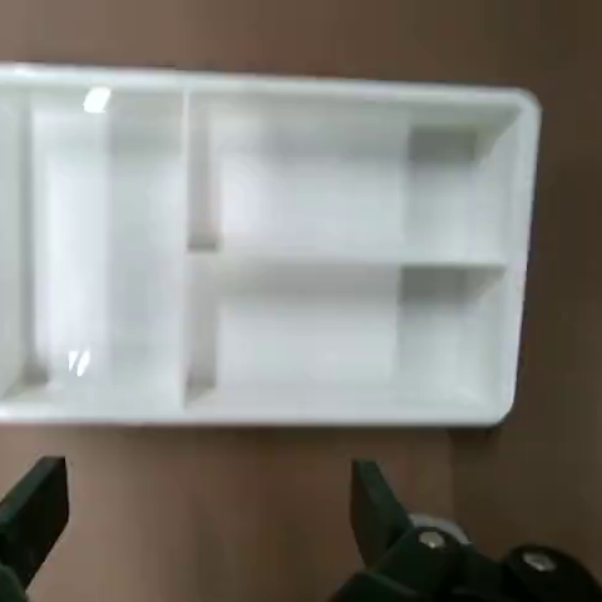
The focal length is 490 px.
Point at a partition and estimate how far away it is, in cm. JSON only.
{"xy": [247, 245], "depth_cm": 23.5}
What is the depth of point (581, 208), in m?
0.243
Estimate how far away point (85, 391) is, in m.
0.230
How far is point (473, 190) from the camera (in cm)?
23.3
